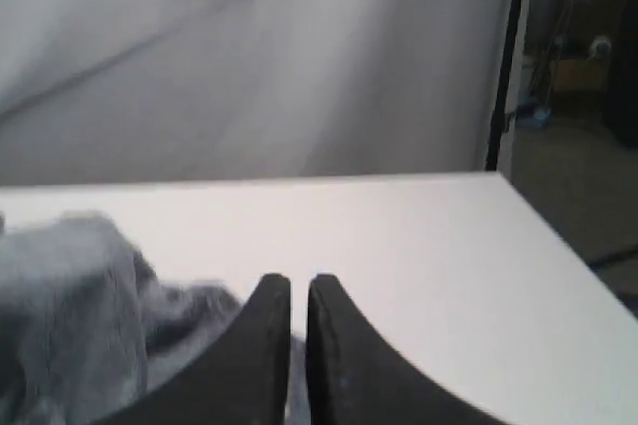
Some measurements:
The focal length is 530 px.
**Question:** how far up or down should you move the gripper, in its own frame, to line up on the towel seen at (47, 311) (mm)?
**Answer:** Down: 127 millimeters.

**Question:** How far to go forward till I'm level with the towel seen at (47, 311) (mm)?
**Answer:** 210 millimeters.

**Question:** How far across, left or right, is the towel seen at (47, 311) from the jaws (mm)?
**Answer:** Left: 164 millimeters.

